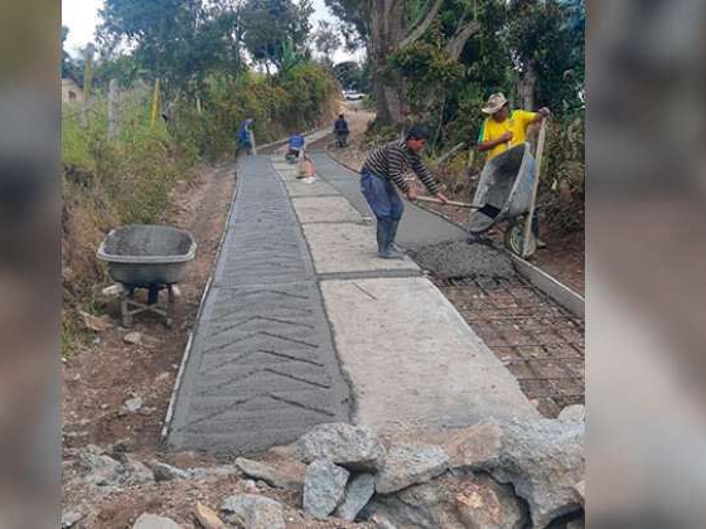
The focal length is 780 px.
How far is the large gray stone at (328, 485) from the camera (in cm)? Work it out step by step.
Opposite edges: (331, 461), (315, 517)
Real size ≈ 22.8 cm
Apparent size = √((331 - 315)² + (517 - 461)²) = 58 px
Depth = focal length × real size / apparent size = 780 × 22.8 / 58 = 306.6 cm
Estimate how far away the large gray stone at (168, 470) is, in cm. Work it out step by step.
Opposite edges: (149, 466), (188, 476)
Real size ≈ 17.9 cm
Apparent size = √((188 - 149)² + (476 - 466)²) = 40 px
Depth = focal length × real size / apparent size = 780 × 17.9 / 40 = 349.0 cm
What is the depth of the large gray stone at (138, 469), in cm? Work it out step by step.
Opposite edges: (121, 472), (153, 472)
Real size ≈ 13.9 cm
Apparent size = 153 - 121 = 32 px
Depth = focal length × real size / apparent size = 780 × 13.9 / 32 = 338.8 cm
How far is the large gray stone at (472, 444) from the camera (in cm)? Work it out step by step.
Opposite edges: (443, 445), (502, 445)
Real size ≈ 24.9 cm
Apparent size = 502 - 443 = 59 px
Depth = focal length × real size / apparent size = 780 × 24.9 / 59 = 329.2 cm
